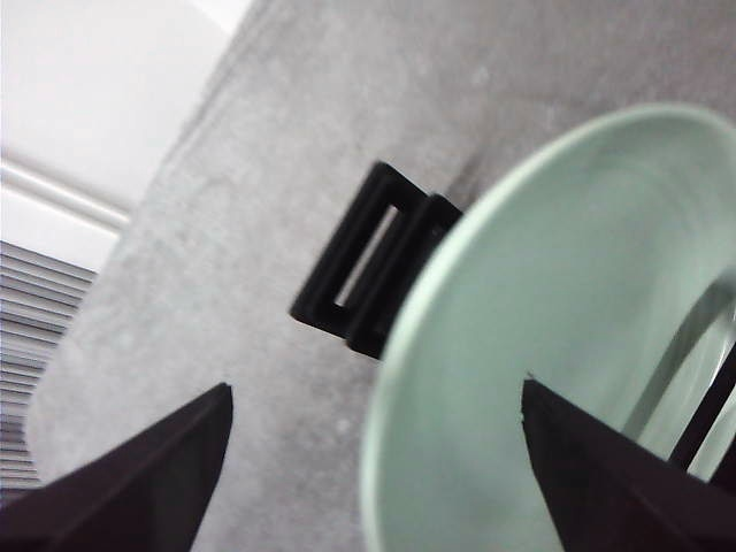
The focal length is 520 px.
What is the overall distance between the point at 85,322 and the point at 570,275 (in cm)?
67.5

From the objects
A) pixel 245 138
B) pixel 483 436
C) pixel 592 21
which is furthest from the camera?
pixel 245 138

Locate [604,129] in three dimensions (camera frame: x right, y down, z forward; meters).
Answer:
(0.063, -0.041, 0.146)

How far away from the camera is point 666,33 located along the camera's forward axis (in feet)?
1.09

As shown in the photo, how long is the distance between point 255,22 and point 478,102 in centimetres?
41.0

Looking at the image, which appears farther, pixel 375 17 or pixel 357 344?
pixel 375 17

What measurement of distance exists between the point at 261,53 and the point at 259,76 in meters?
0.04

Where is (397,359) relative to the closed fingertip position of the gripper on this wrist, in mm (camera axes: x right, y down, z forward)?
(4, -8, 11)

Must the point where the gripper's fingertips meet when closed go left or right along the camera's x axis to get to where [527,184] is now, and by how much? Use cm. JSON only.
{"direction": "right", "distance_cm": 4.0}

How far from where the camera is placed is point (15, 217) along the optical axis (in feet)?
3.93

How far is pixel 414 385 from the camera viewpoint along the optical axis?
0.14 metres

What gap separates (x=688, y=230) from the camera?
0.659 ft

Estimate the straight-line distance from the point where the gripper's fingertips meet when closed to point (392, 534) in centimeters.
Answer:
5.1

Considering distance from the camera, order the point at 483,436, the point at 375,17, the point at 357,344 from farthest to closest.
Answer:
the point at 375,17 → the point at 357,344 → the point at 483,436

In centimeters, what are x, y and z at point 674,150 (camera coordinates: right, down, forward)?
(9.9, -4.1, 17.4)

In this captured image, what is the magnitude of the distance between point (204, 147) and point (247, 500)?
1.402ft

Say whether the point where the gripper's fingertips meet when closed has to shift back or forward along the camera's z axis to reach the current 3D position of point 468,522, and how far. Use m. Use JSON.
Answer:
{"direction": "forward", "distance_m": 0.050}

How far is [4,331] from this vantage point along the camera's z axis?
125.3cm

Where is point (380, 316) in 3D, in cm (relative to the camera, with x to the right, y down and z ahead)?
(0.2, 2.7, 32.3)

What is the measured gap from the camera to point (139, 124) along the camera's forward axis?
131.8 centimetres

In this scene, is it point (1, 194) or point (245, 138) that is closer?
point (245, 138)

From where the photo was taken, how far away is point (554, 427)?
0.10m

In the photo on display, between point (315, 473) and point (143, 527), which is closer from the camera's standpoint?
point (143, 527)

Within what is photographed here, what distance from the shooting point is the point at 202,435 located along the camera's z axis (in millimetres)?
104

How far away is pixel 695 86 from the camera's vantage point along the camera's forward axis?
1.016 feet

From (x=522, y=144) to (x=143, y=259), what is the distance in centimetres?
48.6

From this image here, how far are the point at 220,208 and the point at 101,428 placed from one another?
274 mm
